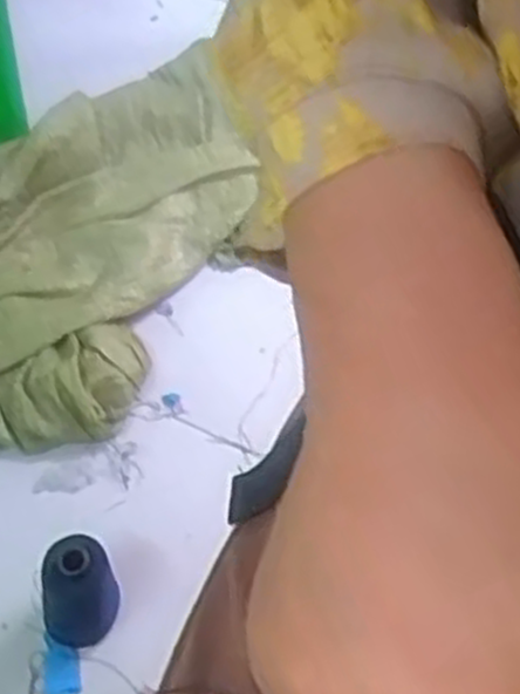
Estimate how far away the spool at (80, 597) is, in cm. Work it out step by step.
Endpoints: (80, 533), (80, 648)
Real size ≈ 9.1 cm
Apparent size = 648 − 533 = 115 px
Focal length ≈ 930 px
Distance from the camera = focal length × real size ÷ apparent size = 930 × 9.1 ÷ 115 = 73.6 cm
